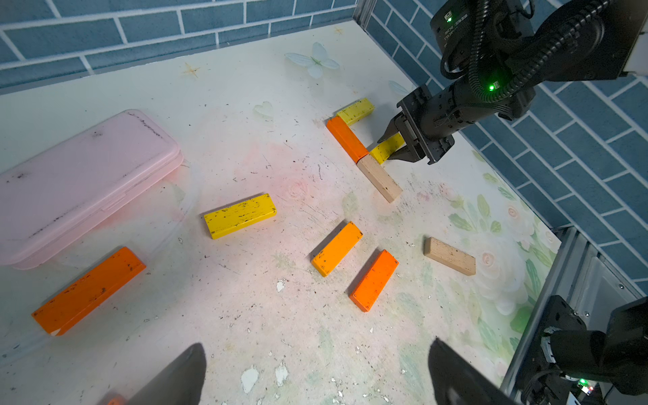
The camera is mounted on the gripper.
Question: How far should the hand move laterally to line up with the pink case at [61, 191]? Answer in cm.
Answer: 27.0 centimeters left.

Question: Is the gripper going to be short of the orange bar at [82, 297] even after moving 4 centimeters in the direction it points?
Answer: Yes

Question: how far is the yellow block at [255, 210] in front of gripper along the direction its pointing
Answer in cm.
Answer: Looks like 21.5 centimeters.

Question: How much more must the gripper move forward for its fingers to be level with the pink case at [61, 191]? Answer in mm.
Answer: Still 163 millimeters.

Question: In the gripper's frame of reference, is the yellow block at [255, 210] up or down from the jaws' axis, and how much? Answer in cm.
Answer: It's 4.5 centimeters down in the gripper's frame.

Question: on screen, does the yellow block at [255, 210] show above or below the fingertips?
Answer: In the picture, the yellow block at [255, 210] is above the fingertips.

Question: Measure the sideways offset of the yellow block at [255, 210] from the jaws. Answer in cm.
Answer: I'd say 8.4 centimeters left.

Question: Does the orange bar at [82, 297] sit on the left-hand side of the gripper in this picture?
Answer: Yes

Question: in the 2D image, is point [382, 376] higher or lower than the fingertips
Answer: Point [382, 376] is lower in the 2D image.

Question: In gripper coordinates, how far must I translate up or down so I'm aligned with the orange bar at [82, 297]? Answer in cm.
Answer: Shift 8.2 centimeters down.

